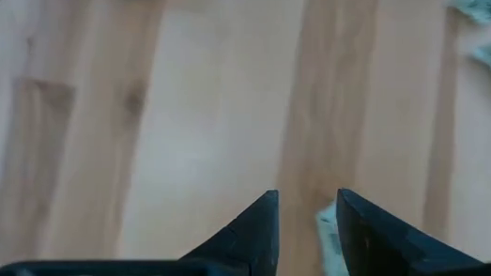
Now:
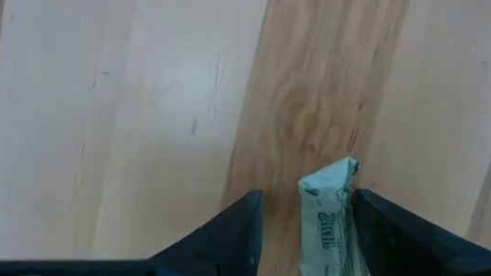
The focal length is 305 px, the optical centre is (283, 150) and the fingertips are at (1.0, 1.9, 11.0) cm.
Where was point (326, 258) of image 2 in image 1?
[339, 260]
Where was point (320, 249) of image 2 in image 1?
[335, 254]
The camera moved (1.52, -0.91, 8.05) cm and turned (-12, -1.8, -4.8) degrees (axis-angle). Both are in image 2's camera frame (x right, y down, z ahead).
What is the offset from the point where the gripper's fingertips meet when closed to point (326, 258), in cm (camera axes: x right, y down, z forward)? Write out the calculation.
Same point in image 1: (339, 260)
Lens distortion: small
With the camera's turn undone = (339, 260) rotated by (12, 1.8, 4.8) degrees = (339, 197)
Parallax in y = 197 - 258 = -61 px
Pixels from centre = 197 - 150 = 47 px
Depth = (focal length × move down - pixels from centre × move ahead) / parallax = (305 × (-0.91) - 47 × 8.05) / (-61) = (-277.55 - 378.35) / (-61) = -655.9 / (-61) = 10.8 cm
Right of the camera = (x - centre x) × depth / focal length = (326 - 283) × 10.8 / 305 = 1.5 cm
Down from the camera = (y - centre y) × depth / focal length = (258 - 150) × 10.8 / 305 = 3.8 cm
Offset = (right, down, depth) - fingertips = (1.5, 3.8, 10.8) - (1.0, 1.9, 11.0) = (0.5, 1.9, -0.2) cm
Would the fingertips close on that exact spot? maybe
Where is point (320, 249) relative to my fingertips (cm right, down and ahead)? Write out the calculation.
Same point in image 1: (335, 254)
Lens distortion: small
With the camera's turn undone = (335, 254) rotated by (12, 1.8, 4.8) degrees = (336, 191)
Parallax in y = 191 - 249 = -58 px
Pixels from centre = 191 - 150 = 41 px
Depth = (focal length × move down - pixels from centre × move ahead) / parallax = (305 × (-0.91) - 41 × 8.05) / (-58) = (-277.55 - 330.05) / (-58) = -607.6 / (-58) = 10.5 cm
Right of the camera = (x - centre x) × depth / focal length = (320 - 283) × 10.5 / 305 = 1.3 cm
Down from the camera = (y - centre y) × depth / focal length = (249 - 150) × 10.5 / 305 = 3.4 cm
Offset = (right, down, depth) - fingertips = (1.3, 3.4, 10.5) - (1.0, 1.9, 11.0) = (0.3, 1.5, -0.5) cm
Would the fingertips close on that exact spot? maybe
